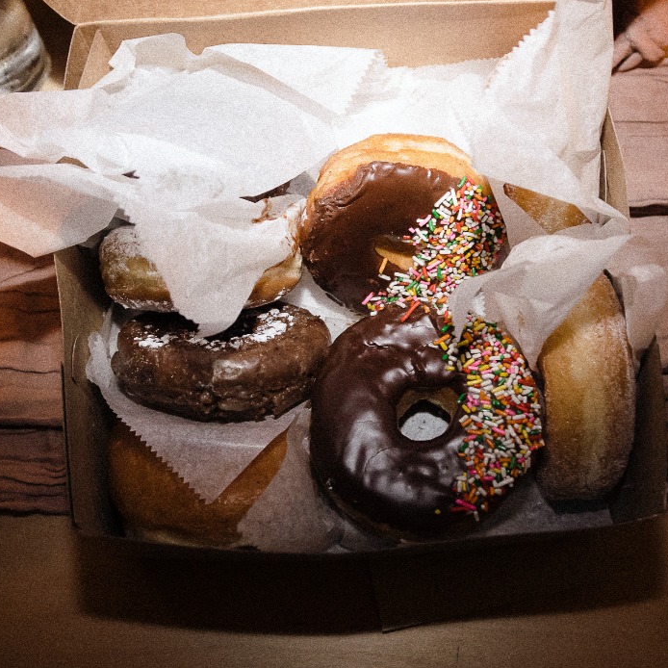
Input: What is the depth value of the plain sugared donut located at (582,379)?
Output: Looks like 13 in.
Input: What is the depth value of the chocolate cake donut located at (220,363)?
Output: Looks like 14 in.
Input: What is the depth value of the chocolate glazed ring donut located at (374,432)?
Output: Looks like 13 in.
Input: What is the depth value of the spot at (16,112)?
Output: Looks like 14 in.
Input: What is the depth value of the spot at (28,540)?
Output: Looks like 15 in.
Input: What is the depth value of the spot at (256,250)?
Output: Looks like 14 in.
